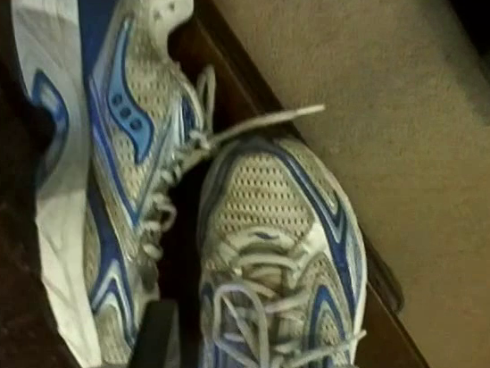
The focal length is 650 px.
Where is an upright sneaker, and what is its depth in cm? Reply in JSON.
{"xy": [283, 256], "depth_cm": 39.1}
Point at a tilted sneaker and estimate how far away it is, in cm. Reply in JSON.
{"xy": [104, 158], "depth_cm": 39.0}
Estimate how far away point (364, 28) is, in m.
1.187
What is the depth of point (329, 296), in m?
0.392
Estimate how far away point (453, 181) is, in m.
1.187
